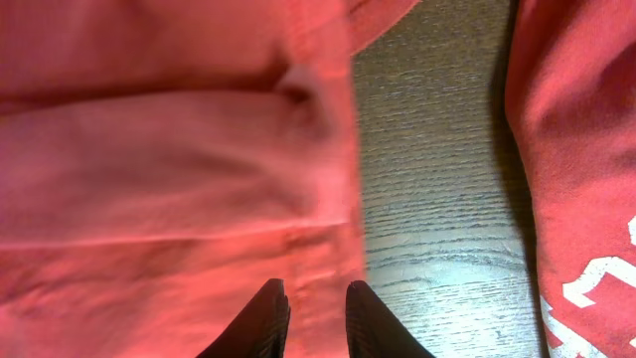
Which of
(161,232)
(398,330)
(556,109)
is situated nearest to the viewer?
(398,330)

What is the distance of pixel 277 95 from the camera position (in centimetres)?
13.5

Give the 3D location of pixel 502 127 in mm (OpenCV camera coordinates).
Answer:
(81, -22, 139)

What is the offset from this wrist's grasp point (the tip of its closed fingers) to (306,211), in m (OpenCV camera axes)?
(-0.004, -0.020, 0.048)

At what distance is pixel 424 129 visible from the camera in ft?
0.46

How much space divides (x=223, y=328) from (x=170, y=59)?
0.12 m

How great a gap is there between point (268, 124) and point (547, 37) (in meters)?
0.11

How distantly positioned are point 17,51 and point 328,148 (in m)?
0.13

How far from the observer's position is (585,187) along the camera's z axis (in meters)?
0.12

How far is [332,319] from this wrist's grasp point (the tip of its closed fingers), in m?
0.07

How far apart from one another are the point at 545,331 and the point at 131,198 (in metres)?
0.20

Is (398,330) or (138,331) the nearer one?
(398,330)

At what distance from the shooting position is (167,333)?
155 millimetres

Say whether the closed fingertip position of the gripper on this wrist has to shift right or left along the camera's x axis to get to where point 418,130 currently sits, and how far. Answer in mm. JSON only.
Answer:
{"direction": "right", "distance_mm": 45}

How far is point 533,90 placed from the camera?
0.403 feet

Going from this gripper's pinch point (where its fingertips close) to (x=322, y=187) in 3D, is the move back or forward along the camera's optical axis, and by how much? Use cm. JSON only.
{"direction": "forward", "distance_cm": 4.6}

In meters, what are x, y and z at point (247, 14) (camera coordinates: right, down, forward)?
(-0.027, -0.066, 0.129)

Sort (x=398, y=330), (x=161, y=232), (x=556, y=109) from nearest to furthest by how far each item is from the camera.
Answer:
(x=398, y=330) < (x=556, y=109) < (x=161, y=232)

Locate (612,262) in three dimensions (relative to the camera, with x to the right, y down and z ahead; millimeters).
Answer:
(121, 34, 130)

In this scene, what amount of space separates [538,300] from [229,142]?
0.17 m

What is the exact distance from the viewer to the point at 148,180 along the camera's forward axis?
141mm

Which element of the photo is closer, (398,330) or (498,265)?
(398,330)

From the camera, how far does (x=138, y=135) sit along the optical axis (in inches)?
5.43

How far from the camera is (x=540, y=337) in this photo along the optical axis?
0.16 m

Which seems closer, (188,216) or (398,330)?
(398,330)

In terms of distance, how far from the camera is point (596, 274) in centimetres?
13.3

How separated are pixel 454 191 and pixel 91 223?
0.16 metres
